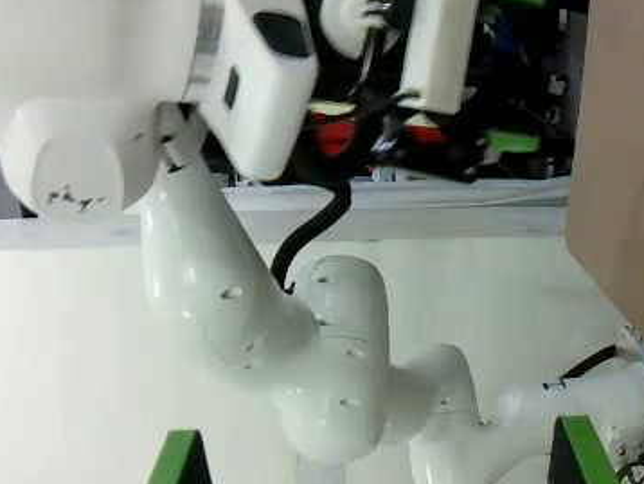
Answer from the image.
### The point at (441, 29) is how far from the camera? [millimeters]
251 millimeters

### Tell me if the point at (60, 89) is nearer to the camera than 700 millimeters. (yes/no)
yes

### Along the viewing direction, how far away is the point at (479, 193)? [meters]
2.164 meters

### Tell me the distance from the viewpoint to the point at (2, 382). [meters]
1.924 meters

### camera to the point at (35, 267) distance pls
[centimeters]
178.5 centimeters

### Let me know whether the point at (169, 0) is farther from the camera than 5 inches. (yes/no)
yes

